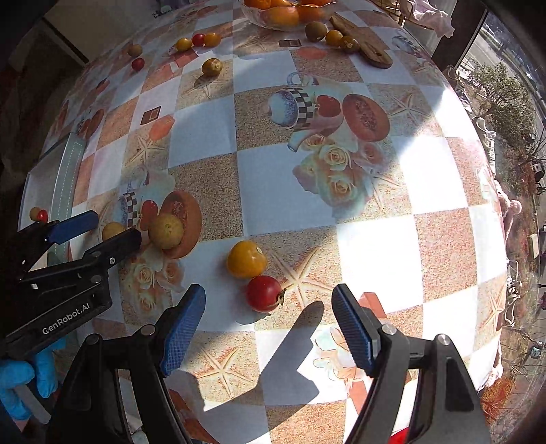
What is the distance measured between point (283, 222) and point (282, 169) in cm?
3.9

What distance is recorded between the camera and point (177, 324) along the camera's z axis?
79 mm

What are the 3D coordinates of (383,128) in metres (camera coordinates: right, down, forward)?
(0.096, -0.086, 0.139)

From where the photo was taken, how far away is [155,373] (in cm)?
5.1

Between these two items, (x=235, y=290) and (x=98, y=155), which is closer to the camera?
(x=235, y=290)

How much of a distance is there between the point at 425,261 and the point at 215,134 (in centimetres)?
19.3

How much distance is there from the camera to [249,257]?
123 millimetres

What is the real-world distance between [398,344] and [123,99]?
359mm

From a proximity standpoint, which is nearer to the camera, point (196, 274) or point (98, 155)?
point (196, 274)

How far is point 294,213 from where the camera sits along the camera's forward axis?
0.141 metres

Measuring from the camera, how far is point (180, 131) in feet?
0.540

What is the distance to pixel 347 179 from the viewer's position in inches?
5.44

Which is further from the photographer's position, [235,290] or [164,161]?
[164,161]

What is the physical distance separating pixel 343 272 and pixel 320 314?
0.032 meters

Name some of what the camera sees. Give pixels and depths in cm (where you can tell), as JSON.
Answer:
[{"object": "wooden board", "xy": [367, 51]}, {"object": "red tomato", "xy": [263, 292], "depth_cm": 11.9}, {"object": "yellow tomato", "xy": [246, 258], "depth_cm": 12.3}]

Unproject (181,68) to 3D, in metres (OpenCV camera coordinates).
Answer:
(-0.106, -0.203, 0.182)

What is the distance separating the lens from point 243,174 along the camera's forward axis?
15.0 centimetres

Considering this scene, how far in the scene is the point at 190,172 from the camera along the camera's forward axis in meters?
0.156
